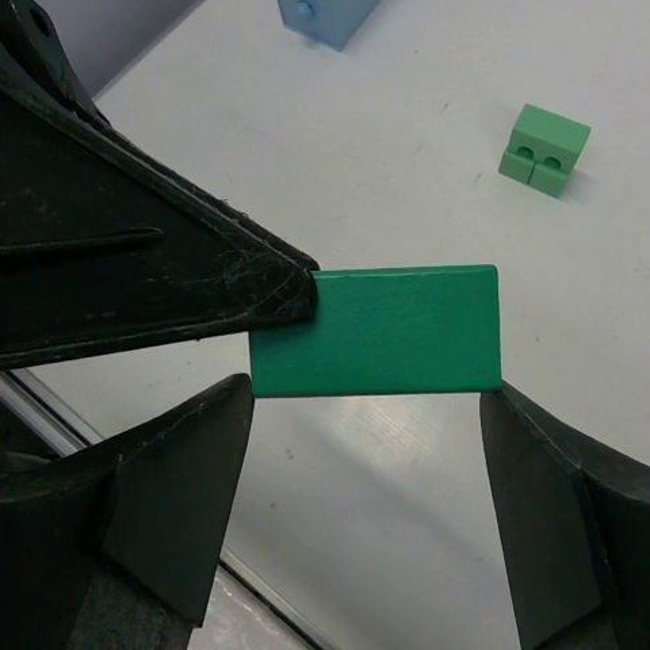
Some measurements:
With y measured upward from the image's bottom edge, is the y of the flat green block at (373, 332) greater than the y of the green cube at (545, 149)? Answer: no
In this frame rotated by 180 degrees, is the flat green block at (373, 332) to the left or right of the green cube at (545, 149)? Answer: right
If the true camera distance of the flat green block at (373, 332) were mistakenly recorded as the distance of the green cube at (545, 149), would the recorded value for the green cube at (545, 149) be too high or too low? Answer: too low
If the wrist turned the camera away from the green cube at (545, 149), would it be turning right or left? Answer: left
